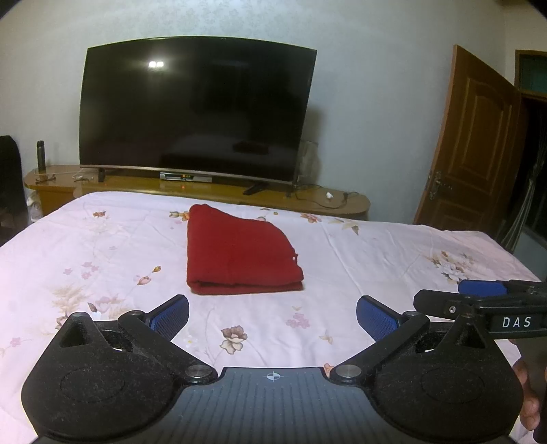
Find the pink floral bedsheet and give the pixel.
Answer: <376, 259>
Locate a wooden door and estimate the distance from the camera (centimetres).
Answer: <468, 143>, 129.3 cm
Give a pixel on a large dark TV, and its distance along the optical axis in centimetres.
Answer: <195, 109>, 101.6 cm
